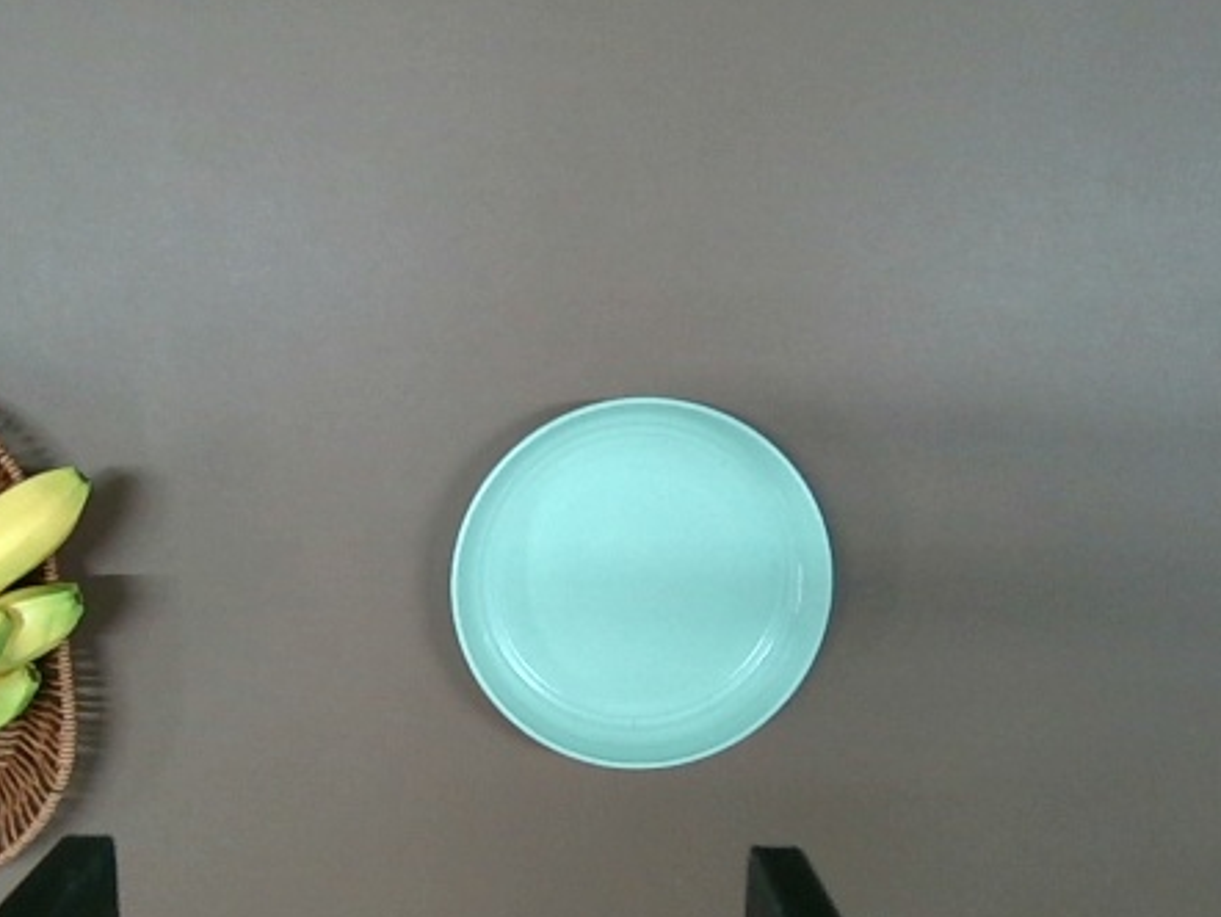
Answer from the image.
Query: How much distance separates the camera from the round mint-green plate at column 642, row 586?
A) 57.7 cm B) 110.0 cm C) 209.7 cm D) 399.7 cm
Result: A) 57.7 cm
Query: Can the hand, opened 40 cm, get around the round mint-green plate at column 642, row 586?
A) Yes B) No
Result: A) Yes
